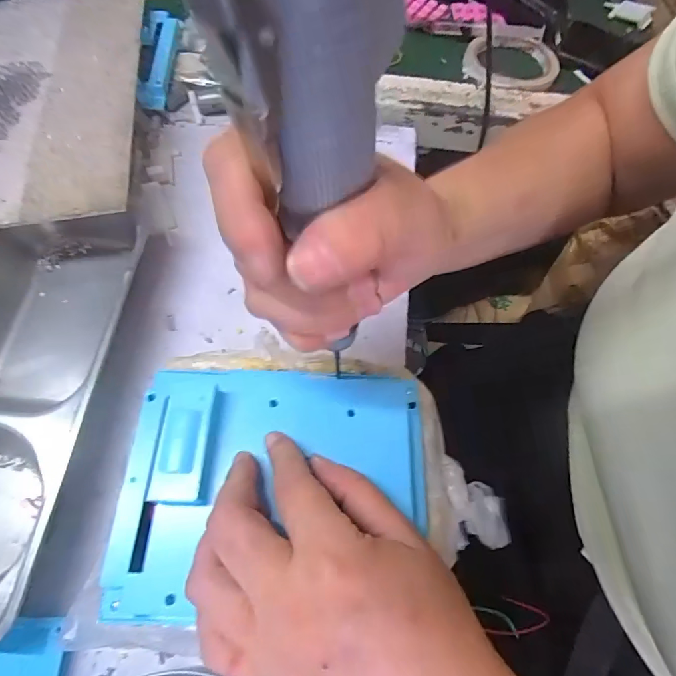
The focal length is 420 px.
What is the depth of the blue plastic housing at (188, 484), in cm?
22.1
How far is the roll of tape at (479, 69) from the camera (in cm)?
45.6
